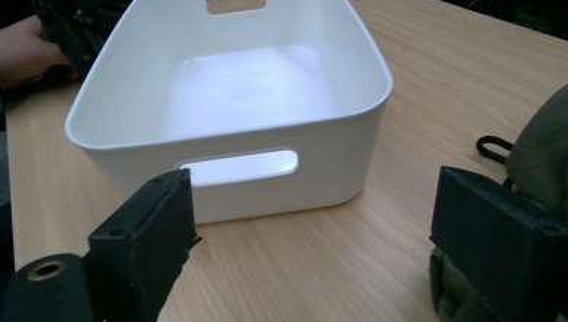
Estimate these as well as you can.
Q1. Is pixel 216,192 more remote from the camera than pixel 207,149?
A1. yes

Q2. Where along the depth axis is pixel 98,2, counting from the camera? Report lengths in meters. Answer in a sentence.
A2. Looking through the camera, pixel 98,2 is about 0.341m away.

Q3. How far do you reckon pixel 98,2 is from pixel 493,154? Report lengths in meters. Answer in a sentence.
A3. The estimated distance from pixel 493,154 to pixel 98,2 is 0.416m.

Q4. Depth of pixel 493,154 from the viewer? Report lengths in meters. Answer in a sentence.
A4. In camera coordinates, pixel 493,154 has a depth of 0.270m.

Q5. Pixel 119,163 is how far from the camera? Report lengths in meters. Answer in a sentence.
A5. In this image, the depth of pixel 119,163 is roughly 0.185m.

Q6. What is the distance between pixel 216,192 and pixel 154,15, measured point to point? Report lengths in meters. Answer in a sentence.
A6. Taking depth into account, pixel 216,192 and pixel 154,15 are 0.247m apart.

